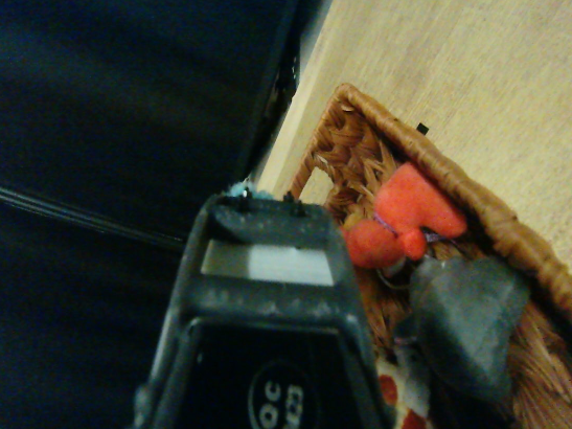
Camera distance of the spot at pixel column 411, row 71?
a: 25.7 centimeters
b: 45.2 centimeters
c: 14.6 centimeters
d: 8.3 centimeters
a
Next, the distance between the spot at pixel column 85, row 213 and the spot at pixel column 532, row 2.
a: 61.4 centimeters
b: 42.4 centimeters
a
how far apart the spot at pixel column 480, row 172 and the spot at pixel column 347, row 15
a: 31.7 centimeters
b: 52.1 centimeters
a
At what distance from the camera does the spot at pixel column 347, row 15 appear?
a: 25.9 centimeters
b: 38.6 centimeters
b
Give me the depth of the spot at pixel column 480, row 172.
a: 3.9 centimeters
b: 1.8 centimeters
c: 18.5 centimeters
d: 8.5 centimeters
c
